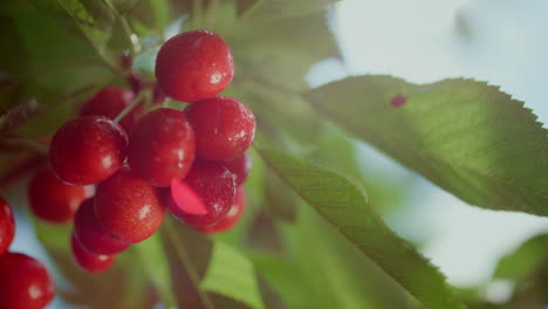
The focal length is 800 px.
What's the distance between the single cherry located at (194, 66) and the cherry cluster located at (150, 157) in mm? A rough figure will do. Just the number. 27
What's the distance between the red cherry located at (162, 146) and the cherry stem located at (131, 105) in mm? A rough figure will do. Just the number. 34
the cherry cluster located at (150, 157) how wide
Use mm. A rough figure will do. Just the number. 63
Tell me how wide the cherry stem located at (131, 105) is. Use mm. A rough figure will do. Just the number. 2
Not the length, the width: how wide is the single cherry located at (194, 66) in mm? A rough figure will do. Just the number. 21
